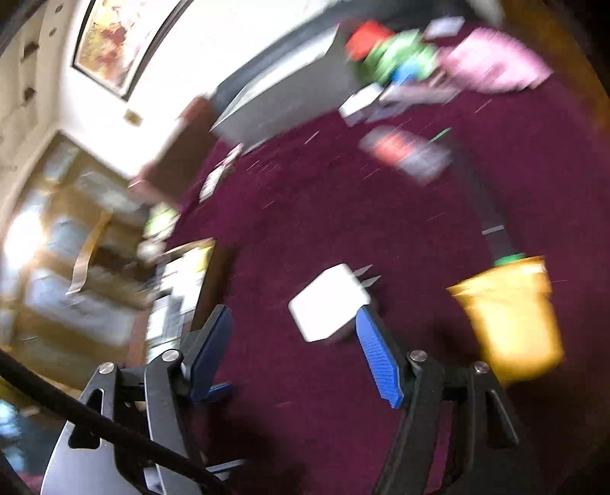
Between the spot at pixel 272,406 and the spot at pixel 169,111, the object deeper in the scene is the spot at pixel 169,111.
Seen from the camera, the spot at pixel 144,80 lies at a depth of 1.36 m.
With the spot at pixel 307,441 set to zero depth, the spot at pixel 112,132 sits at 1.82 m.
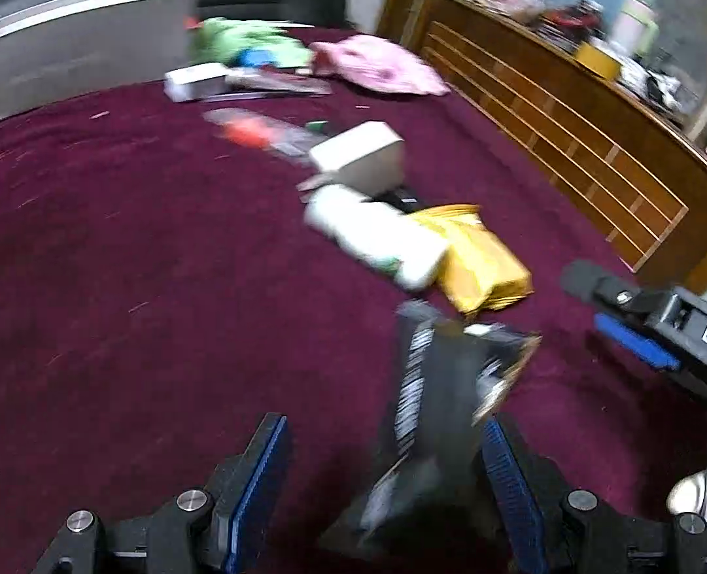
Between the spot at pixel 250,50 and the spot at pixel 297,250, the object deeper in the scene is the spot at pixel 250,50.
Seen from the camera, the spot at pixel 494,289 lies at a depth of 0.22 m.
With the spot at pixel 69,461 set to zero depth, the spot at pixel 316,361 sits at 0.06 m.
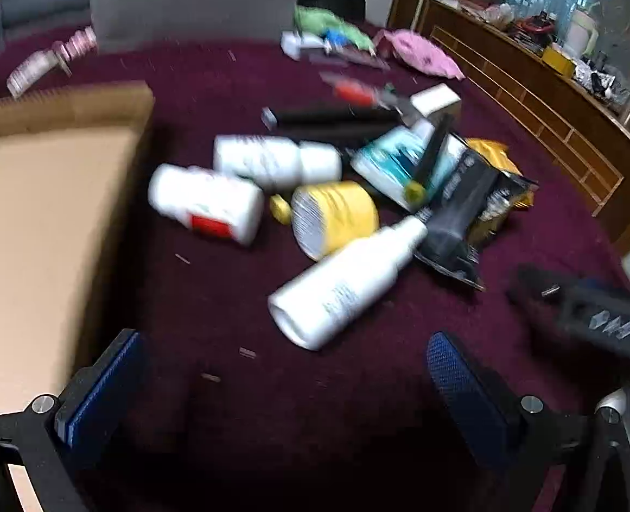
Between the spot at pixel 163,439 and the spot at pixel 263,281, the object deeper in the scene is the spot at pixel 263,281.
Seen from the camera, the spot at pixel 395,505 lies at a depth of 0.12 m.
